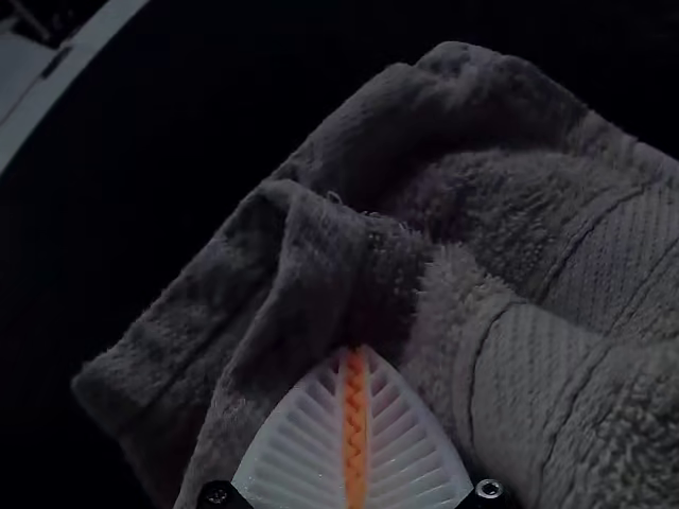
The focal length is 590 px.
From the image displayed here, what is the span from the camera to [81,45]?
509mm
